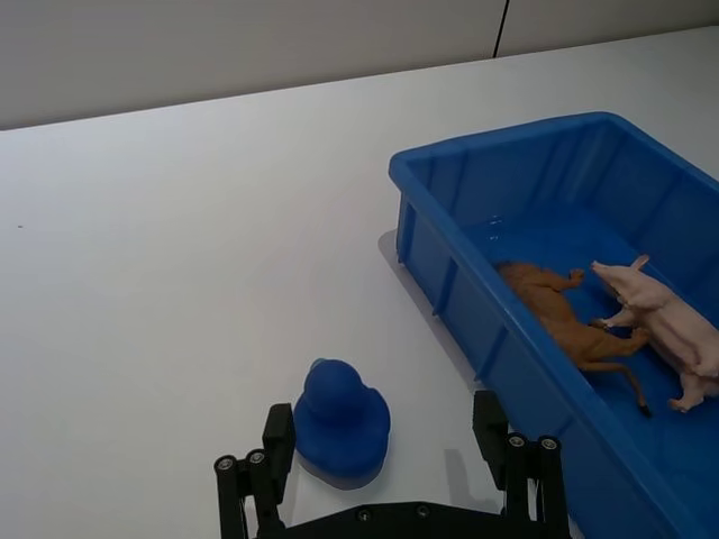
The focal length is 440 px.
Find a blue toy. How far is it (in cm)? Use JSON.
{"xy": [340, 414], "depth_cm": 17.9}
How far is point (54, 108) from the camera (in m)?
0.386
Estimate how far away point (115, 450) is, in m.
0.205
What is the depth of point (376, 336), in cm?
25.7
